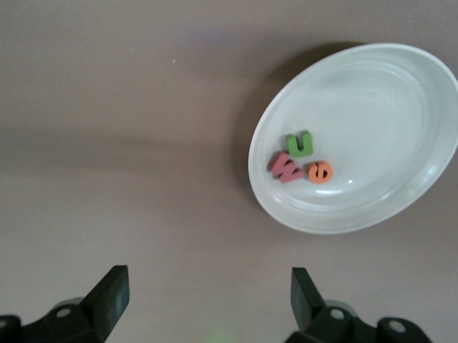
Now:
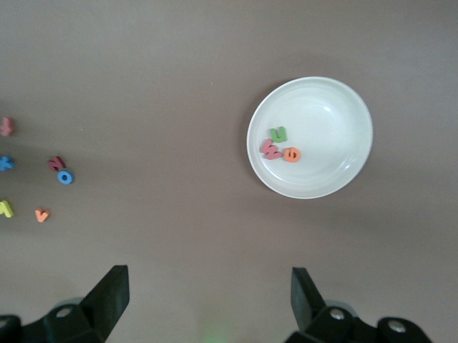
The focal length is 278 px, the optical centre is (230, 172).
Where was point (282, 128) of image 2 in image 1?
[306, 133]
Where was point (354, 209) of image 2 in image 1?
[401, 231]
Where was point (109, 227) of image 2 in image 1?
[46, 282]
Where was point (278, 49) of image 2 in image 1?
out of view
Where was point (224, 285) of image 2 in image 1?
[221, 322]
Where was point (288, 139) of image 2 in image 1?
[314, 150]
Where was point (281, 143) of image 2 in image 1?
[303, 157]
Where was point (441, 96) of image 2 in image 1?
out of view
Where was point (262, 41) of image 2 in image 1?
out of view
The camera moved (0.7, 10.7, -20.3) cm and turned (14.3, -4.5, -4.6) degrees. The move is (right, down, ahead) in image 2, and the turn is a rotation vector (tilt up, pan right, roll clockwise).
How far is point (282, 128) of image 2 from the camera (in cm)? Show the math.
In image 1: (306, 133)
Lens distortion: small
Corrected for the turn = (306, 133) rotated by (-14.3, 4.5, 4.6) degrees = (330, 210)
Shift in y = 210 − 128 = 82 px
Pixels from centre = 210 − 172 = 38 px
Depth = (focal length × move down − pixels from centre × move ahead) ÷ shift = (278 × 10.7 − 38 × (-20.3)) ÷ 82 = (2974.6 − (-771.4)) ÷ 82 = 3746 ÷ 82 = 45.7 cm
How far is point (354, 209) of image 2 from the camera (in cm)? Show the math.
In image 1: (401, 231)
Lens distortion: small
Corrected for the turn = (401, 231) rotated by (-14.3, 4.5, 4.6) degrees = (443, 333)
Shift in y = 333 − 209 = 124 px
Pixels from centre = 333 − 172 = 161 px
Depth = (focal length × move down − pixels from centre × move ahead) ÷ shift = (278 × 10.7 − 161 × (-20.3)) ÷ 124 = (2974.6 − (-3268.3)) ÷ 124 = 6242.9 ÷ 124 = 50.3 cm
